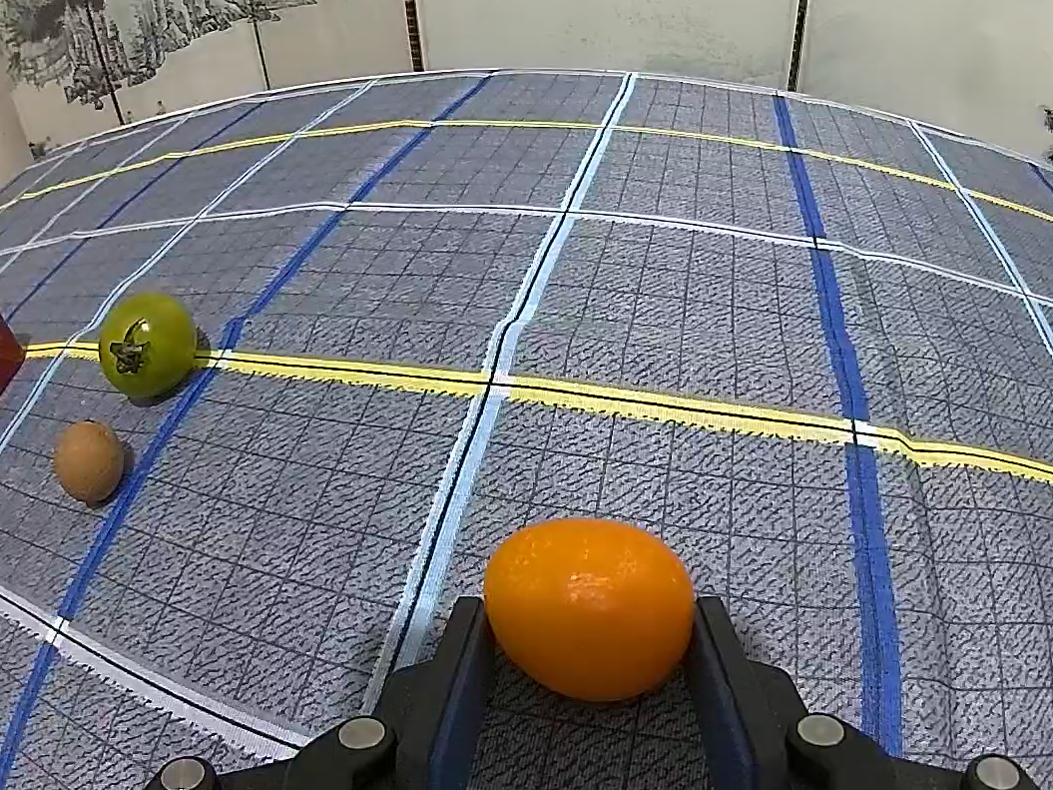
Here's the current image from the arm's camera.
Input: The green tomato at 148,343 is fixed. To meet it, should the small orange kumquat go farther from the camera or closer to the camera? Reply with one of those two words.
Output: Farther
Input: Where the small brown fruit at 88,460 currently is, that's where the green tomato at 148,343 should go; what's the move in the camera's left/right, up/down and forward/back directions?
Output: 0.7cm to the left; 3.8cm down; 2.0cm back
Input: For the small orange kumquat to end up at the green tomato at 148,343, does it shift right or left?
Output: Left
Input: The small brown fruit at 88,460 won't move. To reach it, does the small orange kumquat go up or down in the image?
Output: Up
